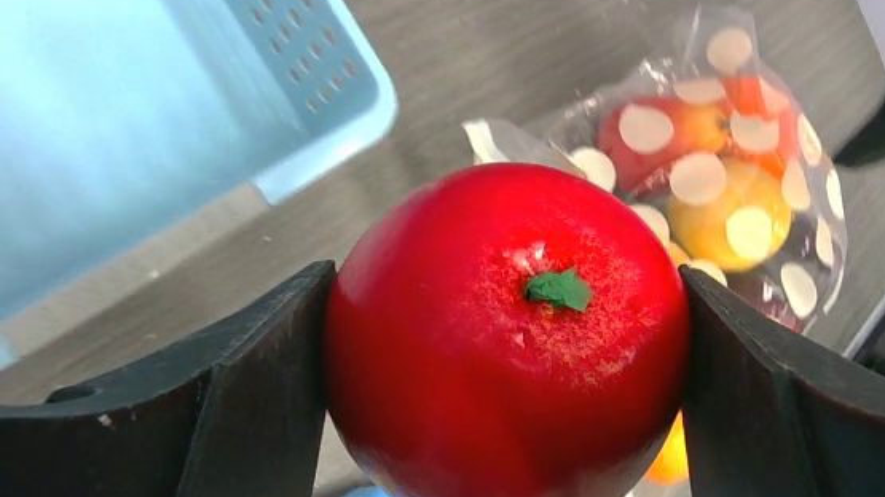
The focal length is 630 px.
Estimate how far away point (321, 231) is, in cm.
30.0
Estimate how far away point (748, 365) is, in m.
0.09
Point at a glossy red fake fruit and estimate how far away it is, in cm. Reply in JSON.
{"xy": [511, 341], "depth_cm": 10.1}
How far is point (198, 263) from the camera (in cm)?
27.1
